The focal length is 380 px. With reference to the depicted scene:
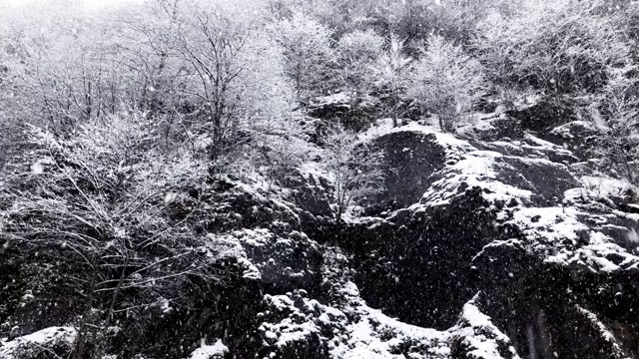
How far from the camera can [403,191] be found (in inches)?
517

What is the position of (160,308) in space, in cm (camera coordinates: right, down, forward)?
(-380, 309, 900)

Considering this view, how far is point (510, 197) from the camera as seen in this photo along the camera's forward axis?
33.8 feet

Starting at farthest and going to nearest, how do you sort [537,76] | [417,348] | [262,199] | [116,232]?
[537,76] → [262,199] → [417,348] → [116,232]

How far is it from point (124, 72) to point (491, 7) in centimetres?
2263

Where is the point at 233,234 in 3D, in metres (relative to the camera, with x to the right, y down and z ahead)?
(-2.29, 1.47, 9.98)

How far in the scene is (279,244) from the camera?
10.3m

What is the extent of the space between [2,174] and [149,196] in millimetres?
6752

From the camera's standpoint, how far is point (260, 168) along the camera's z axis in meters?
13.3

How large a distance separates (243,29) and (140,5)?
1368 centimetres

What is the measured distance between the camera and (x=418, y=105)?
19.4m

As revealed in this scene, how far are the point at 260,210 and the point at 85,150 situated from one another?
457 cm

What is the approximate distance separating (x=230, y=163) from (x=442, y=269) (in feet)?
23.5

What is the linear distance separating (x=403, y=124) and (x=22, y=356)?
51.4 ft

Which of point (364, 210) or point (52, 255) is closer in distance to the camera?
point (52, 255)

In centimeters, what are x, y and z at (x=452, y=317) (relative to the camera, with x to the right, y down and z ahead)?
(330, 342, 934)

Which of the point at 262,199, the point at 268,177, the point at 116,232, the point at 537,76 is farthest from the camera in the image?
the point at 537,76

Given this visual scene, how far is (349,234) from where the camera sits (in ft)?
41.9

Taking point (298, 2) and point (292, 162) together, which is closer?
point (292, 162)

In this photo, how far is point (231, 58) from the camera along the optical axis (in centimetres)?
1288

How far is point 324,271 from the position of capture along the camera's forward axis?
36.8 feet

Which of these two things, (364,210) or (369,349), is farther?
(364,210)

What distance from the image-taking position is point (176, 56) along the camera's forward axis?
14.3 meters
